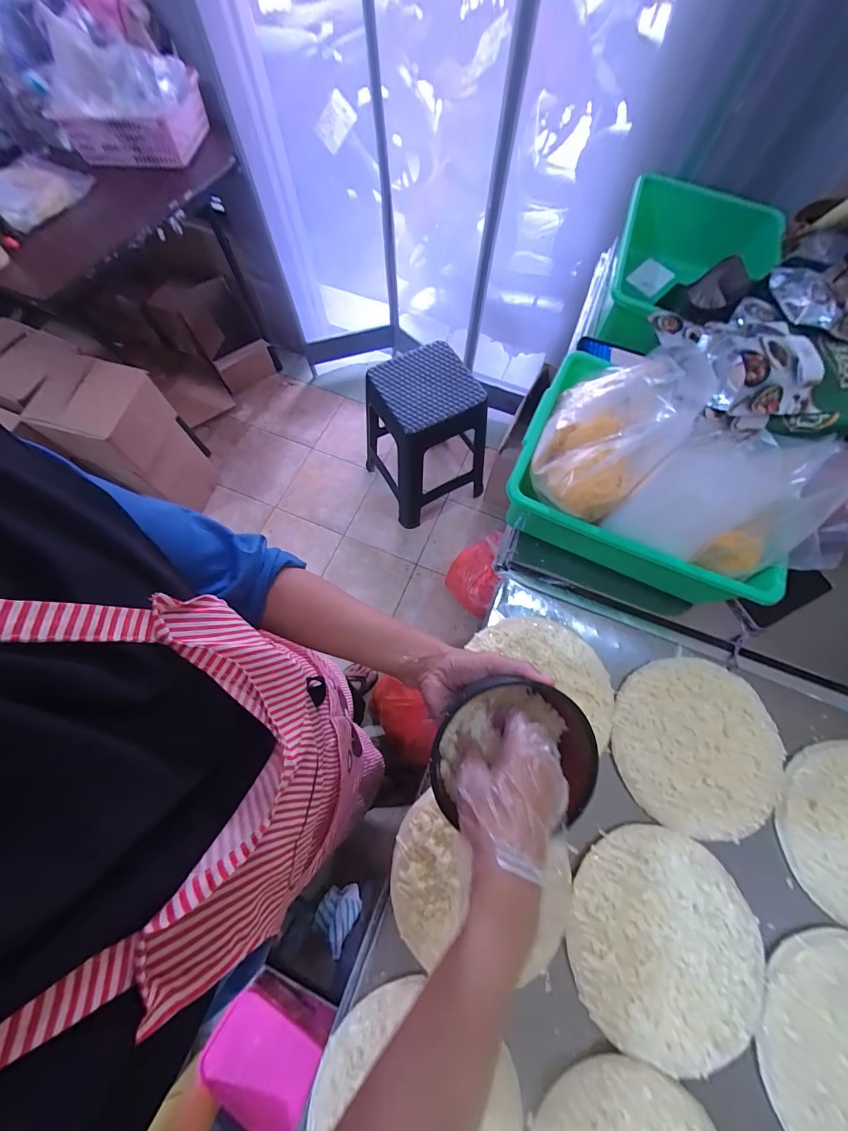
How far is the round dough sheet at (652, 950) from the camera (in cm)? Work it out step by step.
Endpoints: (666, 828), (666, 1074)
Physical size ≈ 26.1 cm
Size in the image = 1074 − 828 = 246 px
Focal length ≈ 370 px
Depth = focal length × physical size / size in the image = 370 × 26.1 / 246 = 39.3 cm
